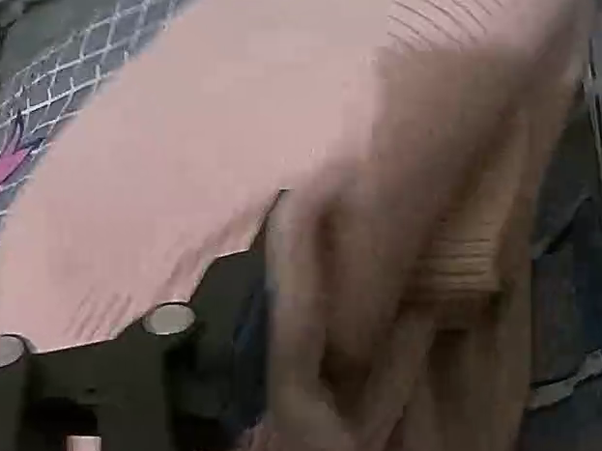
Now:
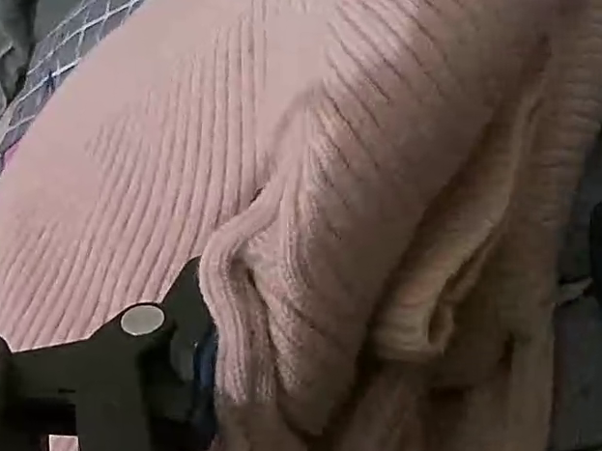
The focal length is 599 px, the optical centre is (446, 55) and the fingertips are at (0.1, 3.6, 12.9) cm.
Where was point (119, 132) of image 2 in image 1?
[138, 159]
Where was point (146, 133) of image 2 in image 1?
[166, 161]
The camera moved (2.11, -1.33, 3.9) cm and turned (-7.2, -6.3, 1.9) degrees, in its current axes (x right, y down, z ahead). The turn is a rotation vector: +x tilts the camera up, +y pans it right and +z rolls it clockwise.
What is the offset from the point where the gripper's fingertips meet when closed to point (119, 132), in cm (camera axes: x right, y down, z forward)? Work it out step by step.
Same point in image 1: (138, 159)
Lens distortion: too large to triangulate
Depth ~ 13.4 cm
Right of the camera ~ -8.3 cm
Down from the camera ~ 1.9 cm
Offset = (right, down, depth) - fingertips = (-8.3, 1.9, 13.4) - (0.1, 3.6, 12.9) = (-8.4, -1.7, 0.5) cm
Between the fingers? no
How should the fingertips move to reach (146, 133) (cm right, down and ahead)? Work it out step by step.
Same point in image 1: (166, 161)
Lens distortion: too large to triangulate
Depth ~ 13.1 cm
Right of the camera ~ -7.3 cm
Down from the camera ~ 1.9 cm
Offset = (right, down, depth) - fingertips = (-7.3, 1.9, 13.1) - (0.1, 3.6, 12.9) = (-7.4, -1.7, 0.2) cm
Between the fingers? no
